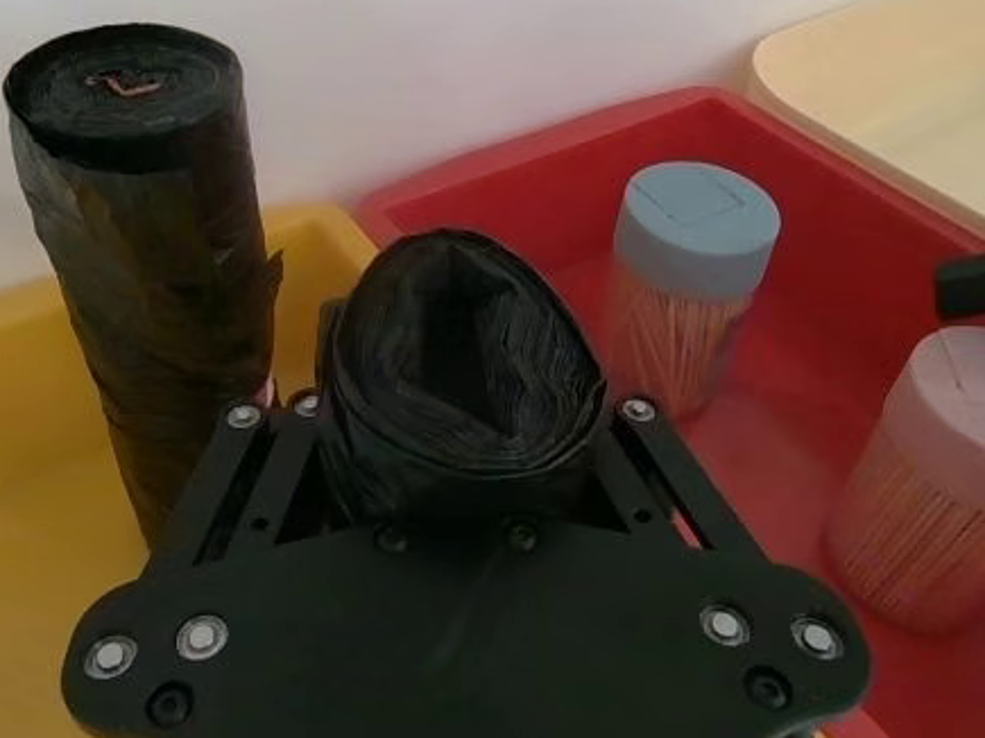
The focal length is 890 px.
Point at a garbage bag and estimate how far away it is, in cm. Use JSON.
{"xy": [130, 127], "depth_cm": 16.9}
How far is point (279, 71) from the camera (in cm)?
28.3
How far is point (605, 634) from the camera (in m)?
0.112
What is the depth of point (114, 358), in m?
0.198
